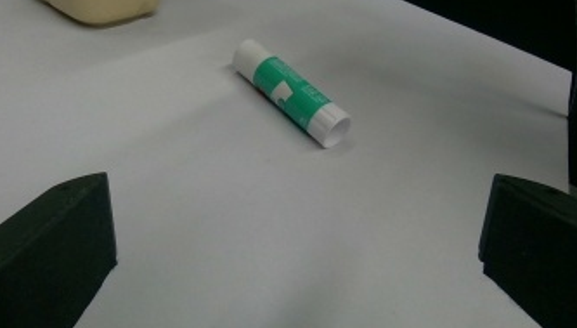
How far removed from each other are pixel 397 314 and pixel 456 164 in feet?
0.473

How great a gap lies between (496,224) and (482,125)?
0.288 meters

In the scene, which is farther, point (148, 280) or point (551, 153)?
point (551, 153)

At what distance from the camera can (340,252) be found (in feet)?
0.616

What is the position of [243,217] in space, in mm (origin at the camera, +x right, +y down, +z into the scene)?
(-23, 27, 185)

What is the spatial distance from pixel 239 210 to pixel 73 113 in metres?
0.110

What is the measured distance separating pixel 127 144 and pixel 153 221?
5.3cm

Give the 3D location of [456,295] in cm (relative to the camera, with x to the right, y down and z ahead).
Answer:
(8.2, 6.5, 19.0)

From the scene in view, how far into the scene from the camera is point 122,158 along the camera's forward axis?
0.189 metres

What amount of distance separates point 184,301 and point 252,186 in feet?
0.240

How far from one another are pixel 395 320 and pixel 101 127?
17.8 centimetres

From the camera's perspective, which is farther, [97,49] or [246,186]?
[97,49]

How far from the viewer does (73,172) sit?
174mm

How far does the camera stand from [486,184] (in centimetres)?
26.9

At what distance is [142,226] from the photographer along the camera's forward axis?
0.540 ft

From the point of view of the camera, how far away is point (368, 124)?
283 millimetres

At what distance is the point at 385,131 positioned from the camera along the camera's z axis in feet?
0.927

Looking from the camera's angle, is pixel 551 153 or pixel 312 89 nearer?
pixel 312 89

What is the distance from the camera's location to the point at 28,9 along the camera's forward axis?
0.872 feet

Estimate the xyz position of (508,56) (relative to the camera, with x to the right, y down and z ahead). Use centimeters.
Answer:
(27.6, -13.5, 48.9)

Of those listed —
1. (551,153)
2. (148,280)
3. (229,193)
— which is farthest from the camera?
(551,153)

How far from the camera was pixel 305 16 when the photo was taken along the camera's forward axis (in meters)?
0.408

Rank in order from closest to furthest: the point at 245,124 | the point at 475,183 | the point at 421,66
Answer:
the point at 245,124, the point at 475,183, the point at 421,66
